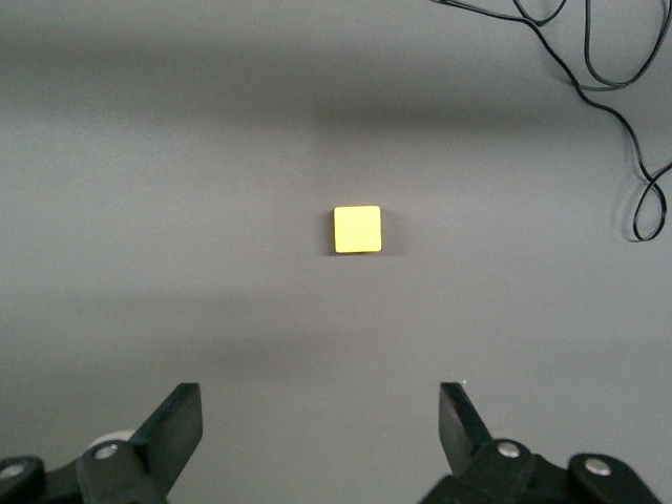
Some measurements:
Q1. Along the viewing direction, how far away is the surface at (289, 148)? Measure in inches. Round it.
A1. Depth: 19 in.

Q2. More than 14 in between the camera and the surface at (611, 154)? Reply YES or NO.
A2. YES

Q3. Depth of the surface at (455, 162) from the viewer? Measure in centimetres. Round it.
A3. 49 cm or so.

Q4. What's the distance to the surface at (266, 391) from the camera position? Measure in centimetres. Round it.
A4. 53 cm, roughly.

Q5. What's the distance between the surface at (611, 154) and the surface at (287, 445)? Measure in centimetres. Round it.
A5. I get 55 cm.

